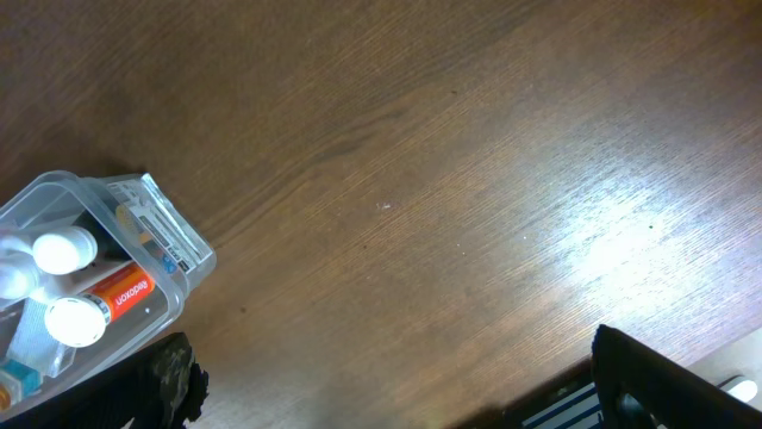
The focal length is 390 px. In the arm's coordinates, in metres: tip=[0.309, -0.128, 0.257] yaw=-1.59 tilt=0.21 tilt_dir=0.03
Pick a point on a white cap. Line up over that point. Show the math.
White cap: at (64, 249)
Going straight down, the gripper lands at: (382, 188)
Error right in the picture: about -0.209 m
Error up in the picture: about -0.025 m
Picture right, in the arm's axes = (cos(yaw), sin(yaw)) = (cos(-1.59), sin(-1.59)) = (-0.019, -1.000)
Picture up, in the arm's axes = (-sin(yaw), cos(yaw)) = (1.000, -0.019)
Move = error right * picture right + error up * picture up = -0.209 * (-0.019, -1.000) + (-0.025) * (1.000, -0.019) = (-0.021, 0.209) m
New position = tip + move = (0.309, -0.128) + (-0.021, 0.209) = (0.288, 0.081) m
Distance to move = sqrt((-0.021)^2 + 0.209^2) = 0.210 m
Lined up before the move (within 0.02 m)? 0.210 >= 0.02, so no
